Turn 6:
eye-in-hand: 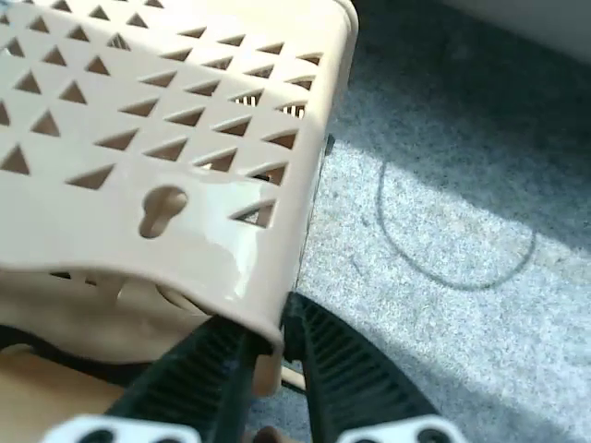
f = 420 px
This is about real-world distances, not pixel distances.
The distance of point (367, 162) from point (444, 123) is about 6.1 cm.
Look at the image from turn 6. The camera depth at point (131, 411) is 7.8 cm.
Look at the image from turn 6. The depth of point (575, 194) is 25.4 cm.
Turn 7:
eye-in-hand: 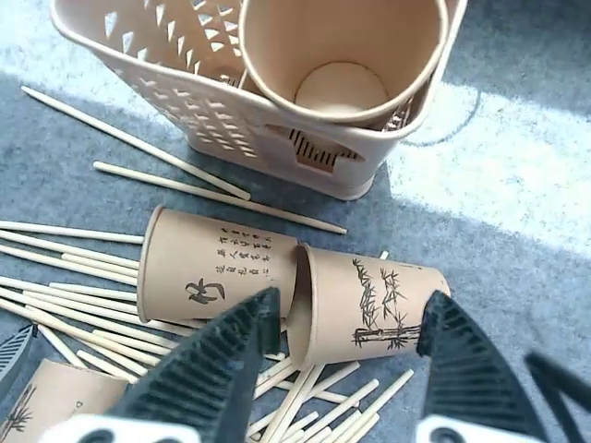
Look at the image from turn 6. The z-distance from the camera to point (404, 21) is 29.7 cm.
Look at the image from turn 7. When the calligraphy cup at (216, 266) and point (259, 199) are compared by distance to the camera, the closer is the calligraphy cup at (216, 266).
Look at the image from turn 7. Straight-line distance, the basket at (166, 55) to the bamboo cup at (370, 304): 18.3 cm.
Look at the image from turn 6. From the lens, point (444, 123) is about 26.5 cm away.
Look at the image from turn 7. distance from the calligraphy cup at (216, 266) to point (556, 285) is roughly 23.6 cm
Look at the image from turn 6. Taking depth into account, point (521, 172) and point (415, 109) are 7.6 cm apart.
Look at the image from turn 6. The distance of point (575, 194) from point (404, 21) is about 16.3 cm.
